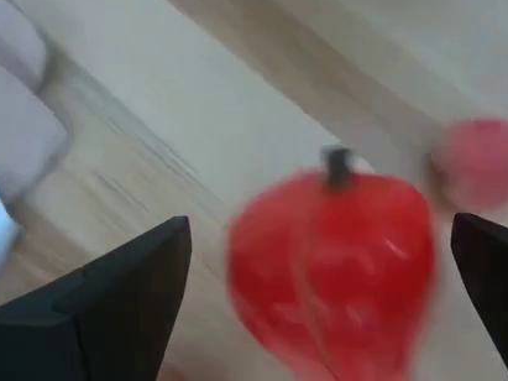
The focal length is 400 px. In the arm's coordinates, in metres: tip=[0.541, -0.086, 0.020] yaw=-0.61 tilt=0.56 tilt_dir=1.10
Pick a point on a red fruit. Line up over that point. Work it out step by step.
Red fruit: at (330, 243)
Where the gripper would land: (322, 227)
Gap right in the image ≈ 0.002 m
Gap up in the image ≈ -0.003 m
Image right, in the arm's axes = (cos(yaw), sin(yaw)) = (cos(-0.61), sin(-0.61)) = (0.820, -0.573)
Image up, in the arm's axes = (-sin(yaw), cos(yaw)) = (0.573, 0.820)
Move = gap right * image right + gap up * image up = 0.002 * (0.820, -0.573) + (-0.003) * (0.573, 0.820) = (0.000, -0.004) m
Target = tip + move = (0.541, -0.086) + (0.000, -0.004) = (0.541, -0.090) m
Distance to move = sqrt(0.000^2 + (-0.004)^2) = 0.004 m
Lined up already (within 0.02 m)? 0.004 < 0.02, so yes
